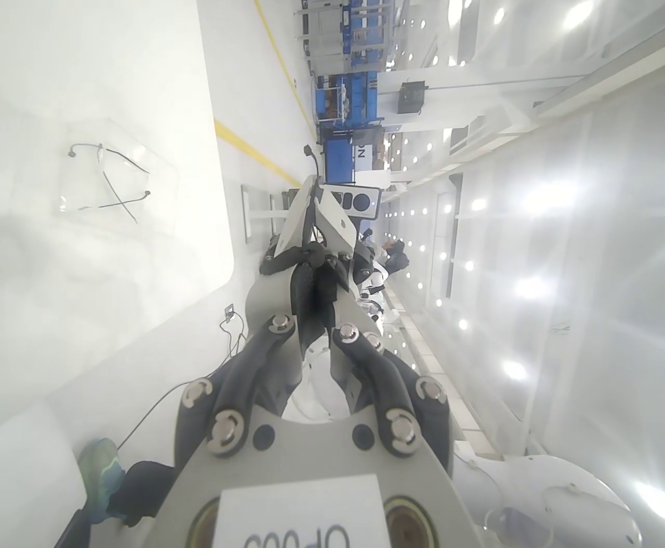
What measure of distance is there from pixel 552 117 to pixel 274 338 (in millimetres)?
6070

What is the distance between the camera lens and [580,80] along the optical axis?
348.2 cm

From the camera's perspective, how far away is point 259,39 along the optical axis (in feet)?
7.328

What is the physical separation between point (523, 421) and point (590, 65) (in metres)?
5.676

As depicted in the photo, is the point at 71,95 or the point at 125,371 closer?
the point at 71,95

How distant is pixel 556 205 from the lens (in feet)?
12.337

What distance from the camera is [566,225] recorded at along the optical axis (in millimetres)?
3609

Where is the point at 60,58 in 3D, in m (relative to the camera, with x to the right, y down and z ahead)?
(-0.238, -0.196, 0.212)

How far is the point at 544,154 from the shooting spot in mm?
3987

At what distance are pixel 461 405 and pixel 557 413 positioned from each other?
1.685 meters

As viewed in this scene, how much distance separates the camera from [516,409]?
4220 millimetres

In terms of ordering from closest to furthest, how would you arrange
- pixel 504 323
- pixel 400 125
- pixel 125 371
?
pixel 125 371 → pixel 504 323 → pixel 400 125

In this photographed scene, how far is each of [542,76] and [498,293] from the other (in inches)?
147.52

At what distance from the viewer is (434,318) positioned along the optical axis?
6297mm

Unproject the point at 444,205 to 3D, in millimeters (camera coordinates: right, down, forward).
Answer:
(3261, -1741, 6054)

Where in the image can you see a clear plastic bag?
(104, 176)

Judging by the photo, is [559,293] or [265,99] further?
[559,293]

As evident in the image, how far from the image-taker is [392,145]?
6.427 metres
